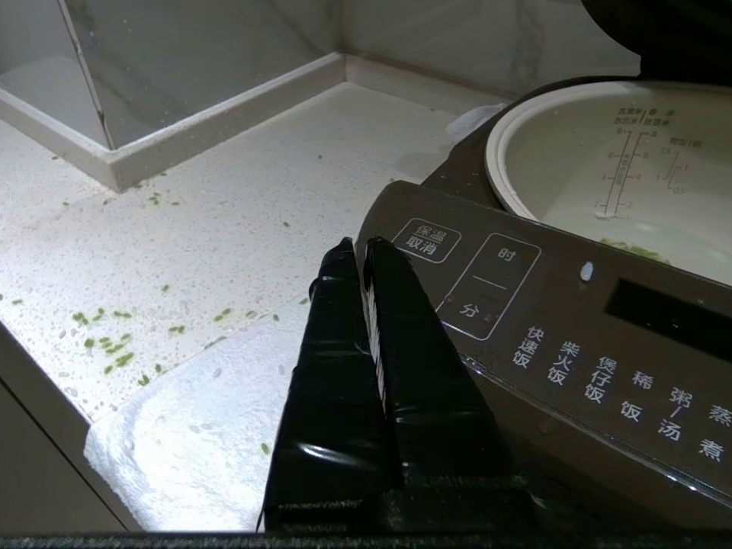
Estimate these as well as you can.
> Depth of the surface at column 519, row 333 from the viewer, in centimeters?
Estimated at 15.7 cm.
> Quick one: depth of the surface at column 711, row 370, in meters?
It's about 0.144 m away.
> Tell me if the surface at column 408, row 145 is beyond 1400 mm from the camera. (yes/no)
no
